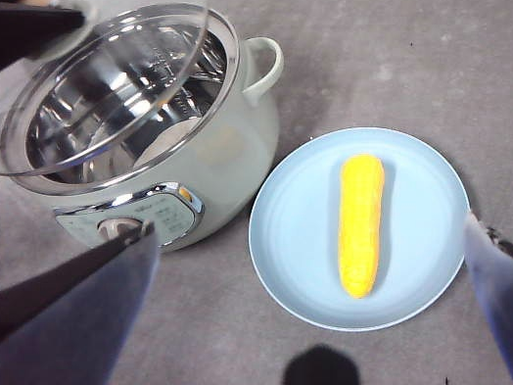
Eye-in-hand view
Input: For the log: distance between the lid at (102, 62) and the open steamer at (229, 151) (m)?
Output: 0.201 m
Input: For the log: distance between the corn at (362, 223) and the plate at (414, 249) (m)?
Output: 0.053 m
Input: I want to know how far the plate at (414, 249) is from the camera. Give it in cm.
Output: 38.7 cm
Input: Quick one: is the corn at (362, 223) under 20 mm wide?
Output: No
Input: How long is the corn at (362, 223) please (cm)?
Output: 13.1 cm
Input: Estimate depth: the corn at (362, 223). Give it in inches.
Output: 14.9 in
